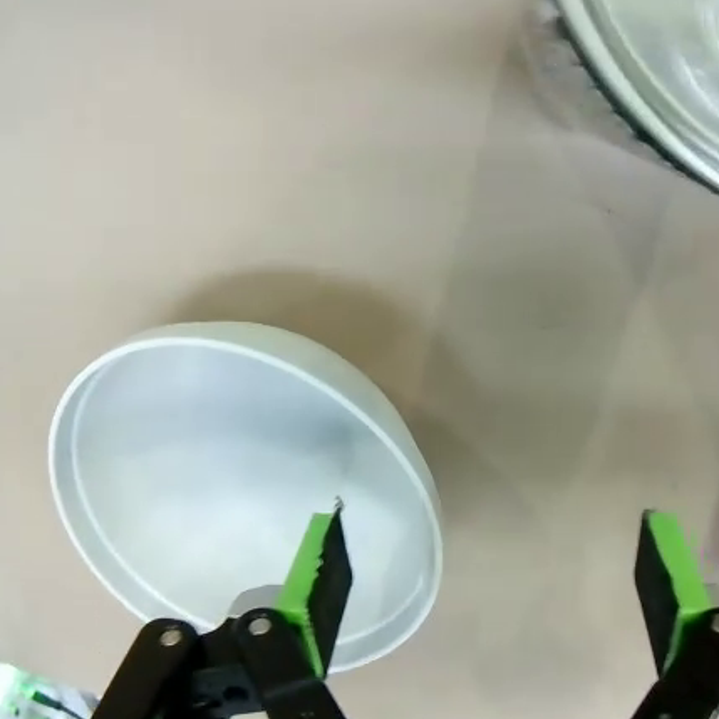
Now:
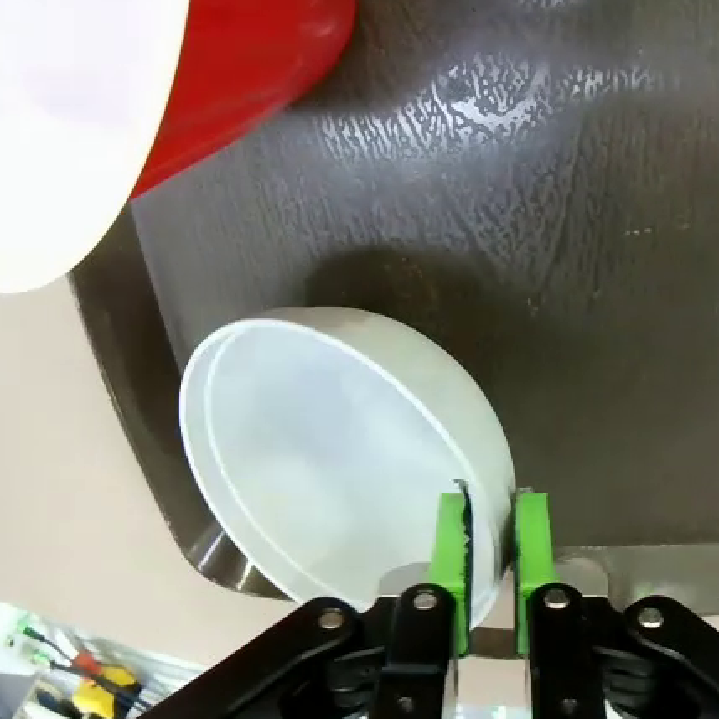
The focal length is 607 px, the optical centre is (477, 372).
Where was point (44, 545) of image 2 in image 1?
hidden
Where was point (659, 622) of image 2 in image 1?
on the gripper
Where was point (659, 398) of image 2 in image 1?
out of view
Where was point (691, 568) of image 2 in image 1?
out of view
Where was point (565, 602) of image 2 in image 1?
on the gripper
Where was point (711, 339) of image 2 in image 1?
out of view
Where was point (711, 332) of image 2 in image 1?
out of view
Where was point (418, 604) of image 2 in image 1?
on the gripper
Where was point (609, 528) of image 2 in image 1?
out of view
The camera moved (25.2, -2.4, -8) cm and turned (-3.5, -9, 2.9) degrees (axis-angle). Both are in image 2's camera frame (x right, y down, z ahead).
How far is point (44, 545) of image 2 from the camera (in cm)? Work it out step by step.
Match in image 1: hidden, so can't triangulate
Depth: about 32.0 cm
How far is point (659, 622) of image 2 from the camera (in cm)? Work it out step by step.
Match in image 1: it moves with the camera, so can't triangulate
Depth: about 9.8 cm
